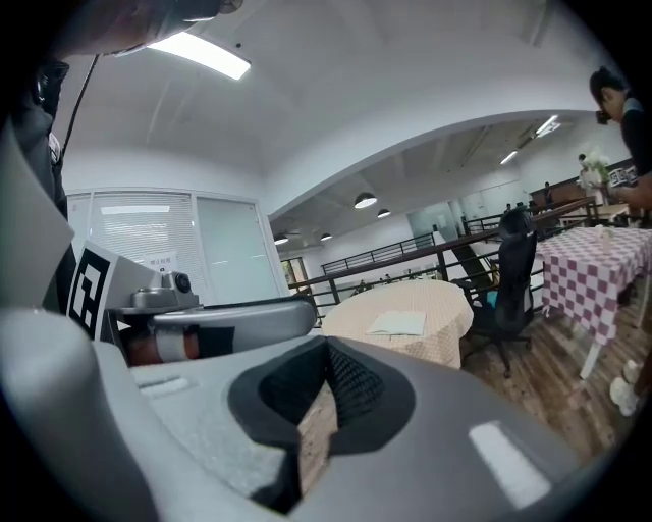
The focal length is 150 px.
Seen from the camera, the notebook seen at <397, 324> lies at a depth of 0.76 metres.
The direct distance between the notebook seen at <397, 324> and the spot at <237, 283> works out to 1.85 metres.
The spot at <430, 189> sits 6.24 metres from the camera.
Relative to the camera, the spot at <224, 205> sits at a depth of 1.84 metres.
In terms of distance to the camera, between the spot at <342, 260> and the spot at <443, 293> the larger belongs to the spot at <342, 260>.
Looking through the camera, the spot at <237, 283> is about 1.80 metres away.
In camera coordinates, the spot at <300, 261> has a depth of 8.87 metres.
